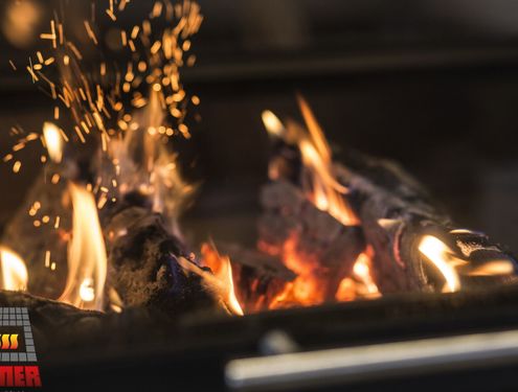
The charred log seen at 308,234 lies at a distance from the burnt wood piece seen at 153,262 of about 20.6 centimeters.
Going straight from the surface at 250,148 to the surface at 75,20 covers 29.6 centimeters.
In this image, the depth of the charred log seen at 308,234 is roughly 104.2 centimeters.
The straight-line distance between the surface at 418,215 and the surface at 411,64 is 29.0 centimeters.
